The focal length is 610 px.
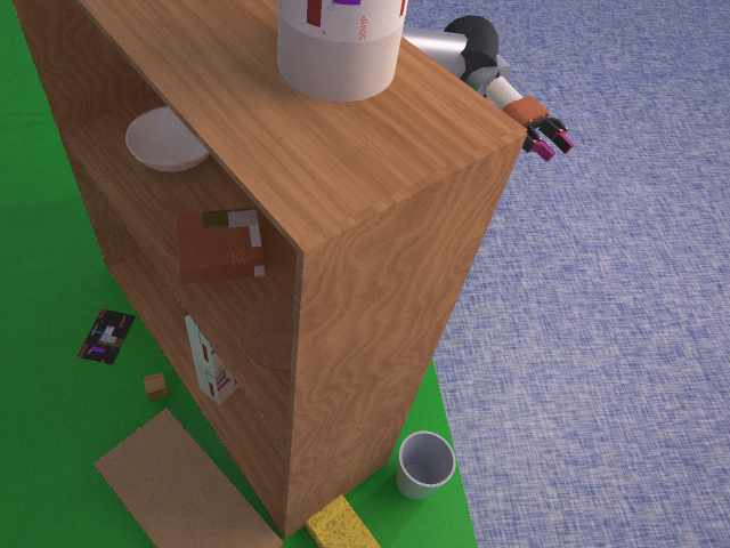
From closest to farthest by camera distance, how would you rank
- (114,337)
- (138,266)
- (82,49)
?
(82,49)
(114,337)
(138,266)

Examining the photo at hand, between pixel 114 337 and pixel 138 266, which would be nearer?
pixel 114 337

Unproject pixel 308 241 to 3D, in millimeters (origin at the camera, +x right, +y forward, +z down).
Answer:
(-28, 302, -16)

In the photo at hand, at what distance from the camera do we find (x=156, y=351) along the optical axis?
867mm

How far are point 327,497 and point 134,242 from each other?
1.629 ft

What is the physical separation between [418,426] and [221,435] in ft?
0.88

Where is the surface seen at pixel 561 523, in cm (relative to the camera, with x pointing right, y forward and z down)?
(47.4, 151.8, 60.4)

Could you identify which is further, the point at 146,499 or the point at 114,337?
the point at 114,337

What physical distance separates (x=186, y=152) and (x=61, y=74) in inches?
6.41

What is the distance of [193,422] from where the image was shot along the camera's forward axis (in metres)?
0.81

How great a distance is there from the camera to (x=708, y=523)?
1568 millimetres

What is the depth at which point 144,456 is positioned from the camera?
0.74m

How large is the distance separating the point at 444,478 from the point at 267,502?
8.69 inches

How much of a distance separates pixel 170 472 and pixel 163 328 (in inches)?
9.02

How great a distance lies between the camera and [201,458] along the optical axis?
29.55 inches

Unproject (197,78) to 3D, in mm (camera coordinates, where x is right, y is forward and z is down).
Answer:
(-104, 371, -122)

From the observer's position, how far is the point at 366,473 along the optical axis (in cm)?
77.1

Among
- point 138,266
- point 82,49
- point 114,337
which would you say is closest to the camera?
point 82,49

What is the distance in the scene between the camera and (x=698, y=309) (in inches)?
77.92

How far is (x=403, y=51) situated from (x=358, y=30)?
0.08 metres

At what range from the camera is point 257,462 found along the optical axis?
2.569ft

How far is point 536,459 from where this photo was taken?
160.9cm
